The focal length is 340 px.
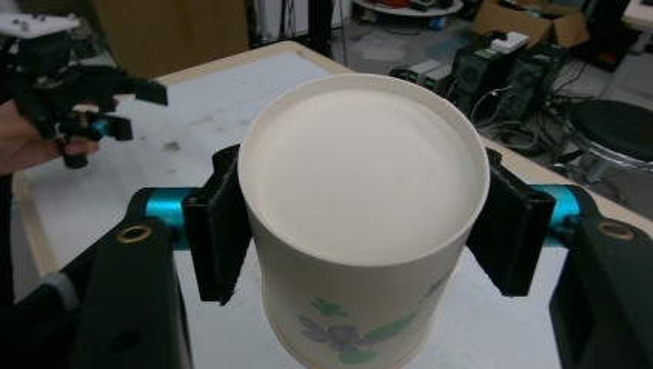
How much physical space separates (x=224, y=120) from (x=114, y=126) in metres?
0.22

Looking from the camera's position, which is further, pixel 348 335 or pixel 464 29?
pixel 464 29

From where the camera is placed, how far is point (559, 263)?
35.7 cm

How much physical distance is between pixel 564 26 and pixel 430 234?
8.445 feet

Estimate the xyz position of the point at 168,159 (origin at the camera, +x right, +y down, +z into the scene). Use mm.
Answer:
(-216, -34, 457)

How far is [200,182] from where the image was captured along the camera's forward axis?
16.78 inches

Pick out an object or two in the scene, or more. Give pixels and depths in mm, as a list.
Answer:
- cup [362,216]: 77 mm

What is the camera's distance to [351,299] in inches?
2.97

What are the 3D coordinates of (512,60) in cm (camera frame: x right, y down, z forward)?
(86.3, -57.3, 154.4)

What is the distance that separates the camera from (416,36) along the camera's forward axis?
2.56 metres

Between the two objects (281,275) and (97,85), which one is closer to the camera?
(281,275)

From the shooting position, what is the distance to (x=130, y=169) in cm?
43.9

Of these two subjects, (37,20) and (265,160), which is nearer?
(265,160)

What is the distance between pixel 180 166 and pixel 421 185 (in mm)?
425

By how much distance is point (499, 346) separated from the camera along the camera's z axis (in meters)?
0.29

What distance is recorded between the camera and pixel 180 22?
1.56 m

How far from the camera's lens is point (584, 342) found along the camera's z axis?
62 mm

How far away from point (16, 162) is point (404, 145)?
0.43m
